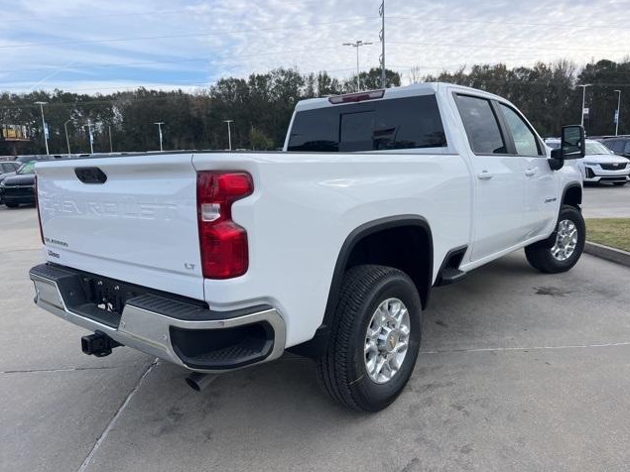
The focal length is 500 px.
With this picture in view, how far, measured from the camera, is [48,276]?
9.80 feet

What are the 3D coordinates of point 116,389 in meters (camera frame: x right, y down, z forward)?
(-1.39, 1.07, 3.47)

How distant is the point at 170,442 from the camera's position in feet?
9.26

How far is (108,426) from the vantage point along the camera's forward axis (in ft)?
9.85

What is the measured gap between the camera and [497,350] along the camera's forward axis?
3.85m

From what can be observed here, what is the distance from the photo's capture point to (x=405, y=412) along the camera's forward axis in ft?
9.96

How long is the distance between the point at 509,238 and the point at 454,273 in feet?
3.64

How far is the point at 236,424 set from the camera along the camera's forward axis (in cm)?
298

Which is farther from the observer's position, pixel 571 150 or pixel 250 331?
pixel 571 150

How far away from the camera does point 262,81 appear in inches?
2928

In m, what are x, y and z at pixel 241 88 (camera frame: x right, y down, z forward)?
(-11.06, -22.22, 74.70)

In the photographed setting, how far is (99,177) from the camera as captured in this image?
2.65 meters

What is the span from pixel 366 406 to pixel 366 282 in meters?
0.73

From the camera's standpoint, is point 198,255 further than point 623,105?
No

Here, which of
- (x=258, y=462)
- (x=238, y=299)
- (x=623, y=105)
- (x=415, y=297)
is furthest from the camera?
(x=623, y=105)

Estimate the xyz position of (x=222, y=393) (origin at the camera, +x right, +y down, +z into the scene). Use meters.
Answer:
(-0.63, 1.07, 3.37)

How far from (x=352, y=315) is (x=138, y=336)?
3.61 feet

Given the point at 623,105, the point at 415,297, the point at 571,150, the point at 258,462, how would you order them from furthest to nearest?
the point at 623,105 > the point at 571,150 > the point at 415,297 > the point at 258,462

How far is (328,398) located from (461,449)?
886 mm

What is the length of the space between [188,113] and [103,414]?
2968 inches

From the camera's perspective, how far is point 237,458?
2.66m

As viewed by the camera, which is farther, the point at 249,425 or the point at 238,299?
the point at 249,425

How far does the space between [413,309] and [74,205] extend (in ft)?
7.03
